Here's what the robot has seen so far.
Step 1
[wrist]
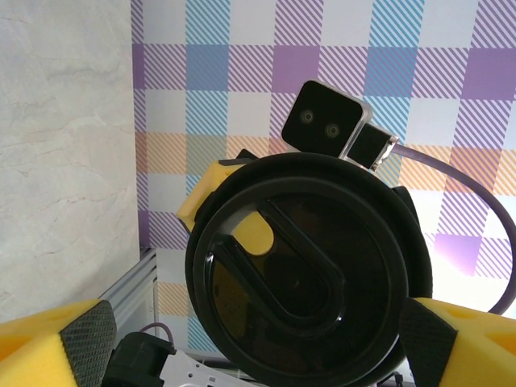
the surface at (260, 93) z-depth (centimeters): 63
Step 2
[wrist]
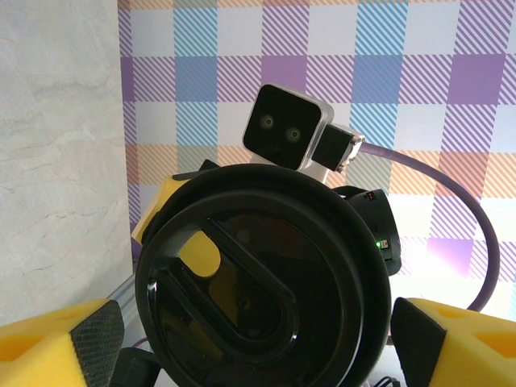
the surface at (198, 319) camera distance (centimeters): 11
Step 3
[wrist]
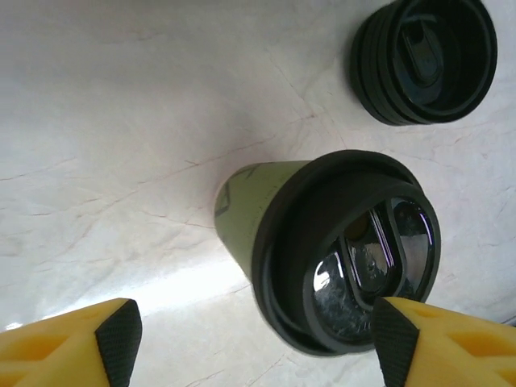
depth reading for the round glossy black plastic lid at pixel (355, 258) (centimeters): 12
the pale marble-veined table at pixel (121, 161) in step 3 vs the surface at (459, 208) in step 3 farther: surface at (459, 208) in step 3
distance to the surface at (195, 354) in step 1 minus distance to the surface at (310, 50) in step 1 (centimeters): 18
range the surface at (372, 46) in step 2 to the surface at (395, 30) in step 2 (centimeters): 5
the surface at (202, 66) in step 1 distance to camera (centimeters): 63
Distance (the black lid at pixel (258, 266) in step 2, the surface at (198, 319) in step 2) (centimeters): 3
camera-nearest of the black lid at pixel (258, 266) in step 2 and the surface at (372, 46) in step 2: black lid at pixel (258, 266) in step 2
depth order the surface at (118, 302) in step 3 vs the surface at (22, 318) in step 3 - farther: surface at (22, 318) in step 3
